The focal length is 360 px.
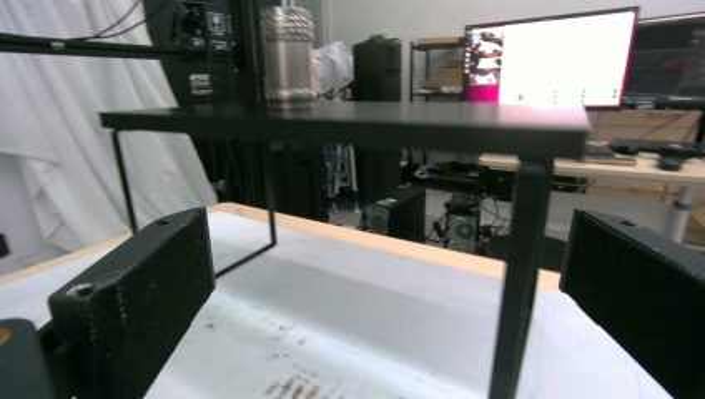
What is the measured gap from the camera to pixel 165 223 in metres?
0.081

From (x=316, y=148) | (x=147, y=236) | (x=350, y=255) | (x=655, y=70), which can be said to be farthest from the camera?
(x=316, y=148)

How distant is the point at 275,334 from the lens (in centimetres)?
36.0

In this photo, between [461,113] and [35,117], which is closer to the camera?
[461,113]

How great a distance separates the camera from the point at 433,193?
309.8 centimetres

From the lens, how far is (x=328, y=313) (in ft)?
1.285

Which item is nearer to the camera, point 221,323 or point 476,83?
point 221,323

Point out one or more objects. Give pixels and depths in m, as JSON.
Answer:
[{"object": "cylinder", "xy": [286, 57], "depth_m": 0.291}]

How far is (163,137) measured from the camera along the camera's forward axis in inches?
72.24

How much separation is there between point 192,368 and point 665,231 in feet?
5.791

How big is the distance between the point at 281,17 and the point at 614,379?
15.70 inches

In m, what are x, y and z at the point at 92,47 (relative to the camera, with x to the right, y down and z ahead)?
(-0.741, -0.430, 1.020)

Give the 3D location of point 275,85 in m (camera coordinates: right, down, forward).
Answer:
(-0.064, -0.094, 0.300)

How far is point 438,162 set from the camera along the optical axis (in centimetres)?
342.4

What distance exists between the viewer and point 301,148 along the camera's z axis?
2.158m

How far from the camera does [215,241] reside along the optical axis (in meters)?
0.579

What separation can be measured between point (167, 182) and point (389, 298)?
177.3 cm

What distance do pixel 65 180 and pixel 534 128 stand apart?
188.7cm
